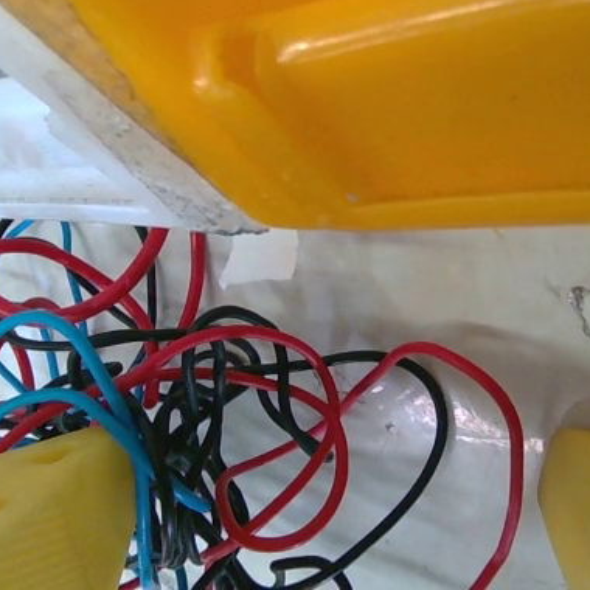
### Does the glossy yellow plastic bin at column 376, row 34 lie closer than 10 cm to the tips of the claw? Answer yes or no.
yes

